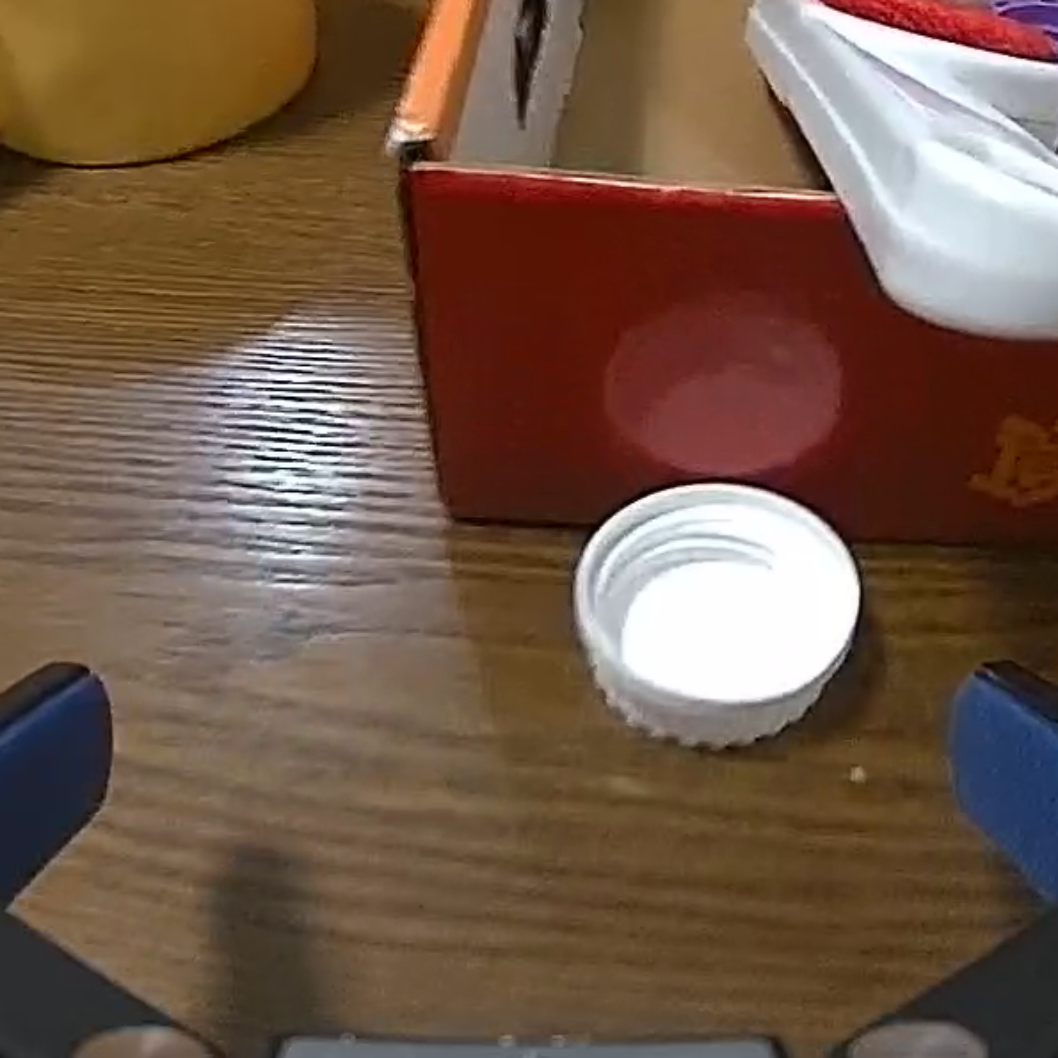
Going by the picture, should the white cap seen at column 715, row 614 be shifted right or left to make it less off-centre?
left
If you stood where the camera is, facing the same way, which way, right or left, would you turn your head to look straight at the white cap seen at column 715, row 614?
right
